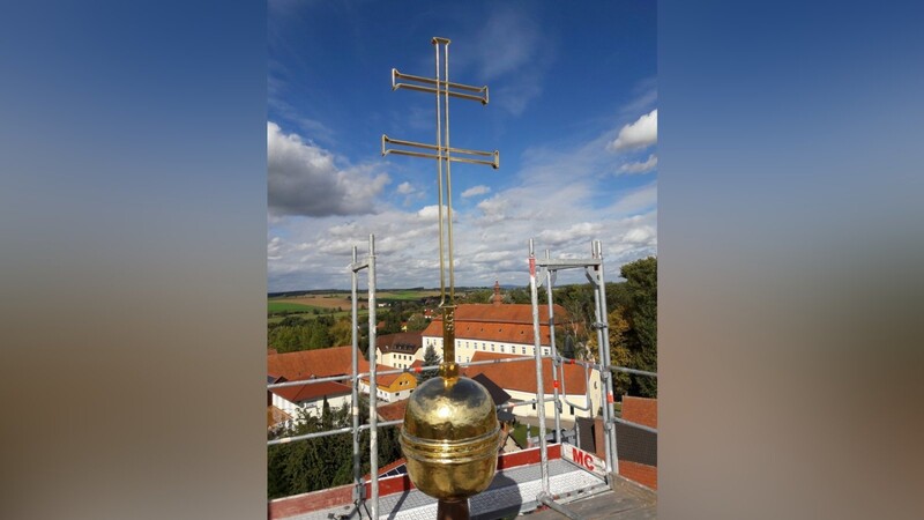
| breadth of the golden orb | 54 cm |
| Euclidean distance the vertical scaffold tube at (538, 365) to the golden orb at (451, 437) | 152 cm |
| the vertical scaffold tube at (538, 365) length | 199 cm |
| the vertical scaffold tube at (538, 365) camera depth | 416 cm |
